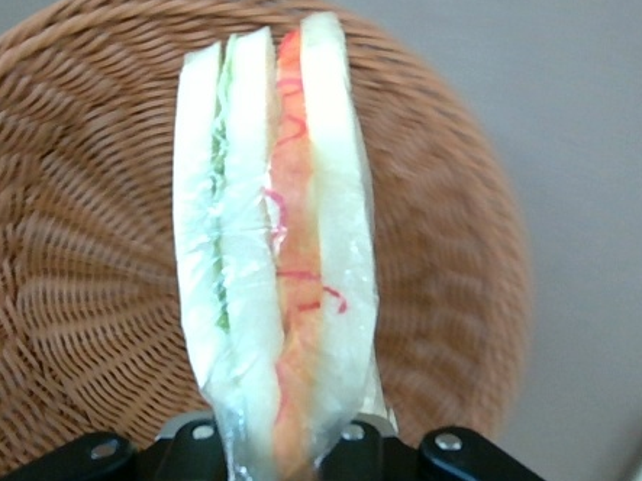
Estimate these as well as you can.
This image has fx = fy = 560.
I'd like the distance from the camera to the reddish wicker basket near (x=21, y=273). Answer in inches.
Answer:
11.7
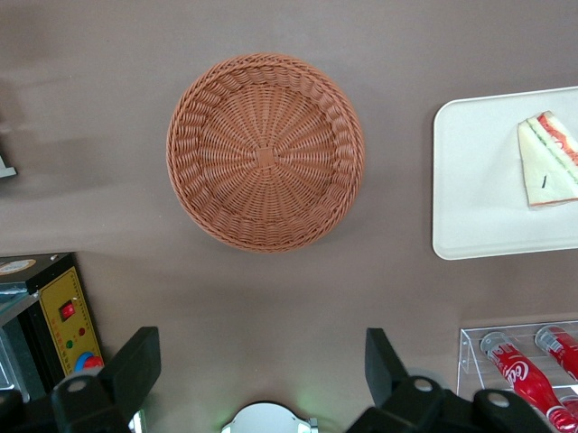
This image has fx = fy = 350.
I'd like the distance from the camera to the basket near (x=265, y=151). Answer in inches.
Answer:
21.8
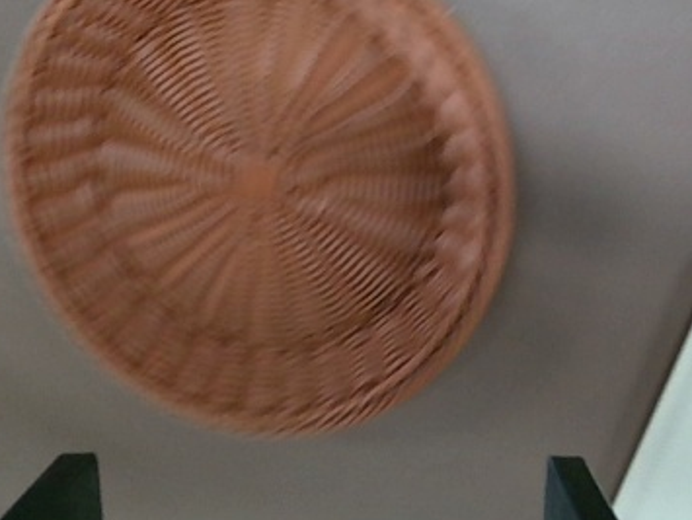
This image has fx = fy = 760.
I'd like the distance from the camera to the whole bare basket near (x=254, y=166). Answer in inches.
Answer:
17.8
